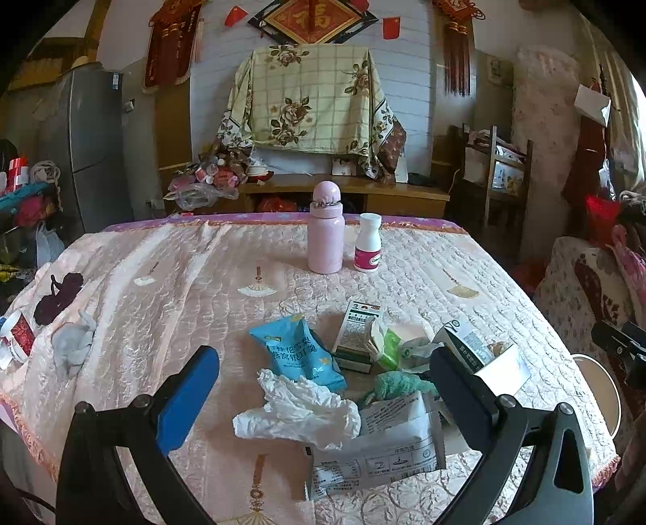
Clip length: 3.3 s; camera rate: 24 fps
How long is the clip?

3.3 s

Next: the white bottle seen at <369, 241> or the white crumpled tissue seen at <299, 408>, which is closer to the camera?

white crumpled tissue

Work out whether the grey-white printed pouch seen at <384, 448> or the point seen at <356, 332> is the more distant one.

point seen at <356, 332>

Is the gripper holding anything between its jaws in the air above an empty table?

No

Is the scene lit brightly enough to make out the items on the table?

Yes, it is well lit

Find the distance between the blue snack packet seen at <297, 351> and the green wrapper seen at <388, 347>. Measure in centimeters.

10.6

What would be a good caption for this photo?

A robot gripper reaches toward a cluttered table with bottles, packets and crumpled tissue in a home.

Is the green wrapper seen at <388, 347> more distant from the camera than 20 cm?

yes

